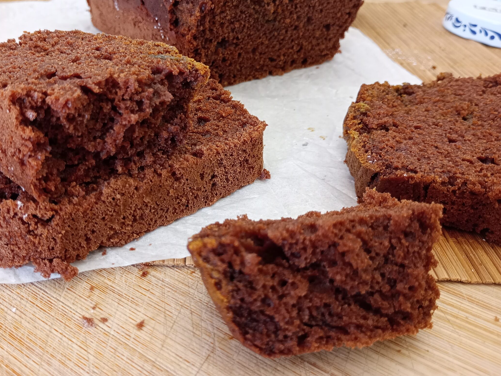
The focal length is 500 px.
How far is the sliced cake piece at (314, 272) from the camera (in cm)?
14.0
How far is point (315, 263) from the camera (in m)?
0.128
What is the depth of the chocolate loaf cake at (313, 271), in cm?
14.0
